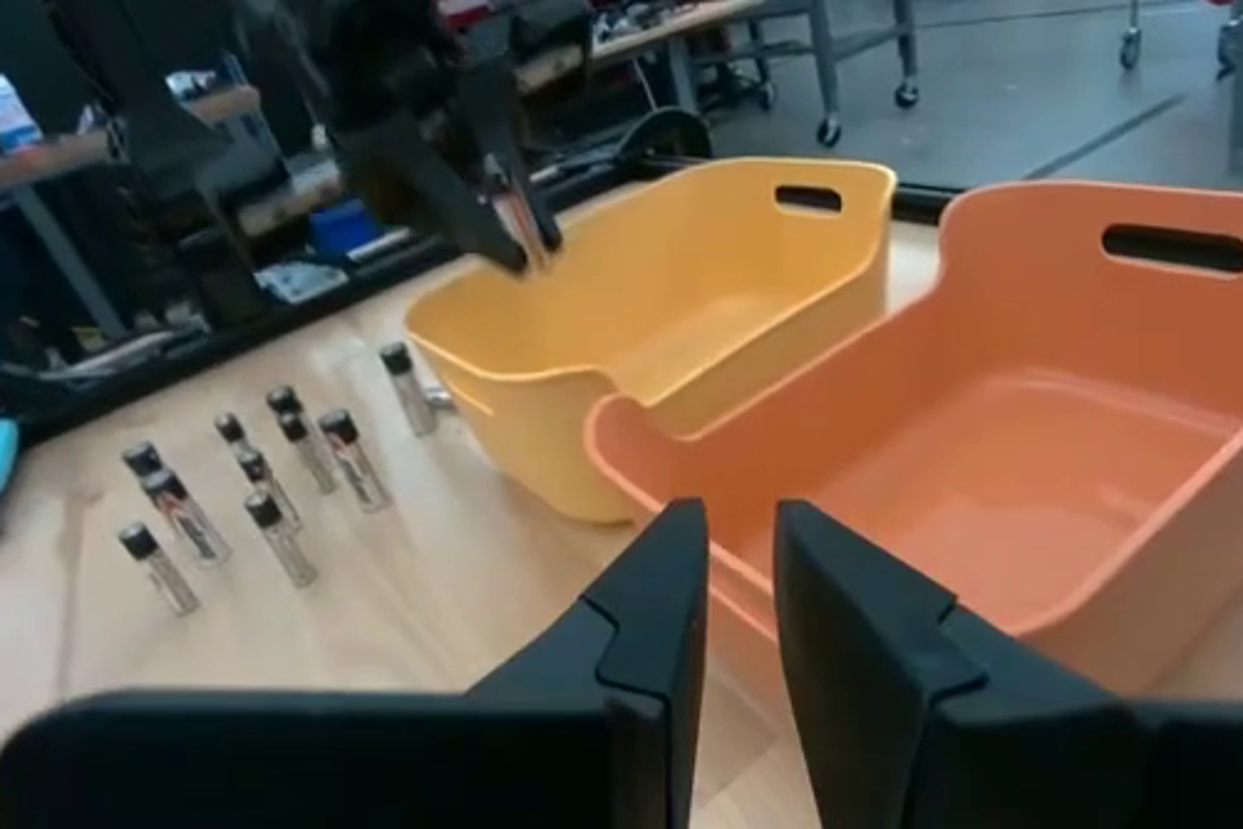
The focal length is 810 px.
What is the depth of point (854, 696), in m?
0.073
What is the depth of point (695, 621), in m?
0.073
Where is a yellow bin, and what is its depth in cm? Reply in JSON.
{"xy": [715, 279], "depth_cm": 44.6}
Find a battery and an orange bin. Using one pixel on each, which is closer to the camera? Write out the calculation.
Battery: pixel (184, 517), depth: about 35.4 cm
Orange bin: pixel (1073, 430), depth: about 28.8 cm
Depths: 28.8 < 35.4
Closer: orange bin
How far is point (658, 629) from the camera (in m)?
0.068
